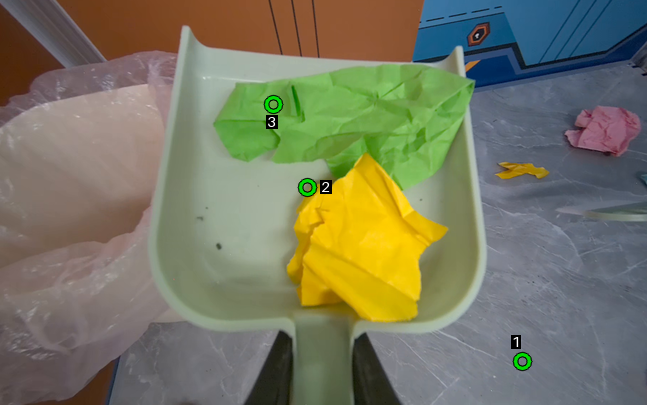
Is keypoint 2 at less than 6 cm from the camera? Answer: No
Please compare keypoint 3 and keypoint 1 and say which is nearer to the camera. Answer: Keypoint 3
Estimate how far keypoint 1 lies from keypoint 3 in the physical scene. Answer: About 44.2 cm
